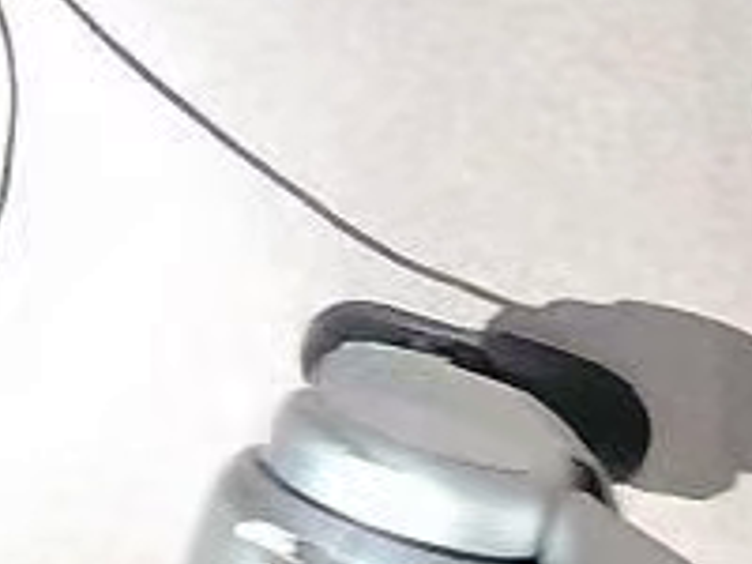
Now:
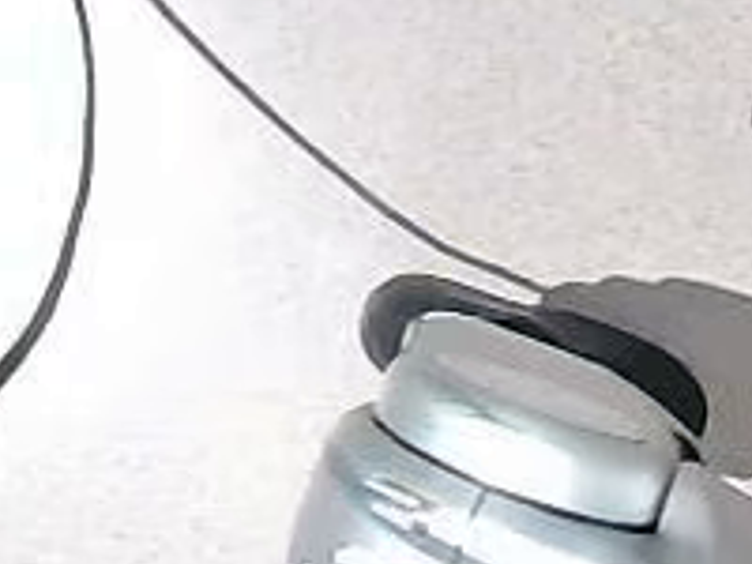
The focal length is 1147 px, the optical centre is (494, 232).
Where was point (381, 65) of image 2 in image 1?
[315, 91]
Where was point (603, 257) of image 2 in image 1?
[543, 275]
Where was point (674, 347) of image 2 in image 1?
[622, 369]
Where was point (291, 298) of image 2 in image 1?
[229, 327]
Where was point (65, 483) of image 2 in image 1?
[5, 520]
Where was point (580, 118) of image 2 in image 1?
[516, 137]
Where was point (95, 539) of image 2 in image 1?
out of view
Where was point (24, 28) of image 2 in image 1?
out of view
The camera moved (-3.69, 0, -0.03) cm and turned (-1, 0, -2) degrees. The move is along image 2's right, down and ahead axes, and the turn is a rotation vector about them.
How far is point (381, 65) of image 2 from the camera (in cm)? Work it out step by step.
Match in image 1: (315, 91)
Lens distortion: small
Corrected for the turn = (315, 91) rotated by (1, 0, 2) degrees = (320, 64)
Shift in x = 320 - 381 = -61 px
Pixels from centre = 320 - 494 = -174 px
Depth = (focal length * move right - pixels from centre * move ahead) / shift = (1147 * (-3.69) - (-174) * (-0.03)) / (-61) = (-4232.43 - 5.22) / (-61) = -4237.65 / (-61) = 69.5 cm
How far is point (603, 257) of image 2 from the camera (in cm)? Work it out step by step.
Match in image 1: (543, 275)
Lens distortion: small
Corrected for the turn = (543, 275) rotated by (1, 0, 2) degrees = (542, 257)
Shift in x = 542 - 603 = -61 px
Pixels from centre = 542 - 494 = 48 px
Depth = (focal length * move right - pixels from centre * move ahead) / shift = (1147 * (-3.69) - 48 * (-0.03)) / (-61) = (-4232.43 - (-1.44)) / (-61) = -4230.99 / (-61) = 69.4 cm
